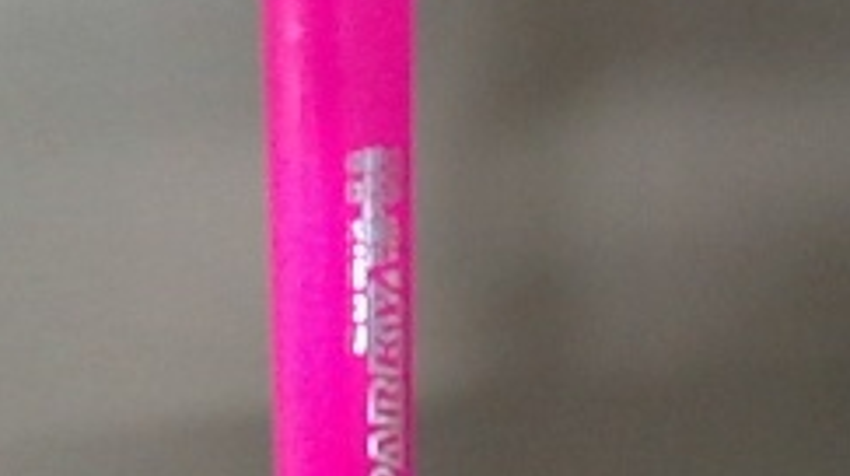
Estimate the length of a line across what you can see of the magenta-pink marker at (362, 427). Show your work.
Real size ≈ 1.5 cm
Edge pixels: (274, 427), (414, 427)
Size in the image = 414 − 274 = 140 px
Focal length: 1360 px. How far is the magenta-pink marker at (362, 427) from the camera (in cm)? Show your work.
Distance from the camera = focal length × real size / size in the image = 1360 × 1.5 / 140 = 14.6 cm
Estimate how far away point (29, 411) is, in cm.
22.6
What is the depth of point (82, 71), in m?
0.209
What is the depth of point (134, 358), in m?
0.221
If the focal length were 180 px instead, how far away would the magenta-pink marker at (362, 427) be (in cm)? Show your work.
Distance from the camera = focal length × real size / size in the image = 180 × 1.5 / 140 = 1.9 cm
